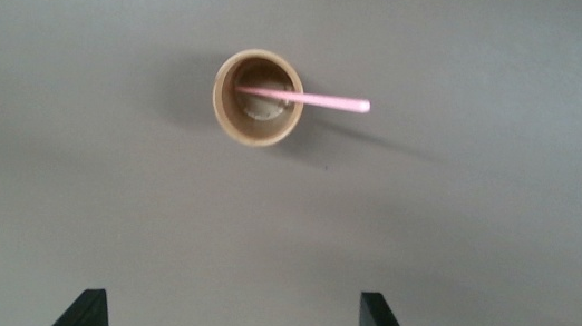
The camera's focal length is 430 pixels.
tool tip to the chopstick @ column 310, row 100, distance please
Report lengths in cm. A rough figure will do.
21
